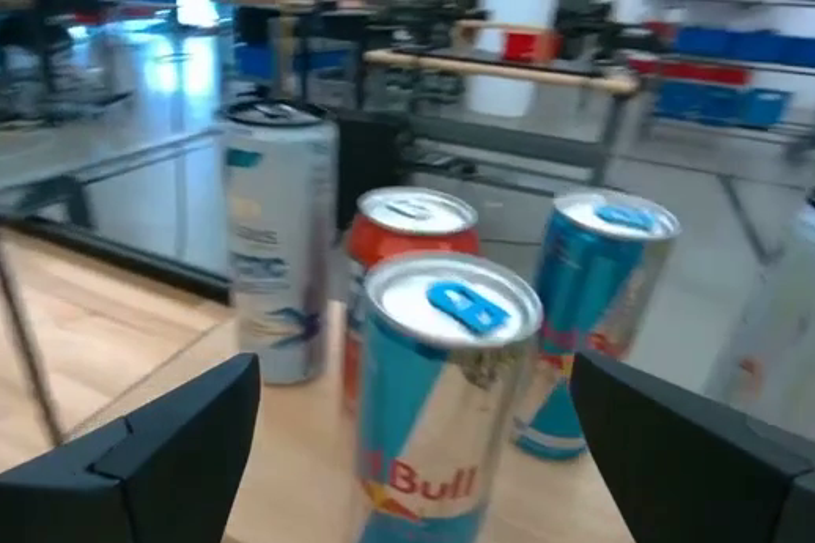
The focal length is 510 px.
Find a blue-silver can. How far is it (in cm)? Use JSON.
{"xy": [442, 389], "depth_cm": 14.6}
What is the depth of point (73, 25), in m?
4.108
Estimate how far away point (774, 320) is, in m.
0.207
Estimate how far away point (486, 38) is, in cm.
272.2
